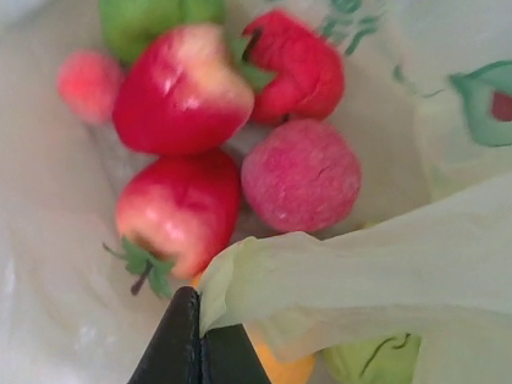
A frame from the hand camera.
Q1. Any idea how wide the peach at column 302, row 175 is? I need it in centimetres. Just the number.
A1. 5.7

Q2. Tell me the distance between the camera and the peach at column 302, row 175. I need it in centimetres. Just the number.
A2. 22.9

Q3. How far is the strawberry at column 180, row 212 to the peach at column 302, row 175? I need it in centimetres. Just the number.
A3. 6.1

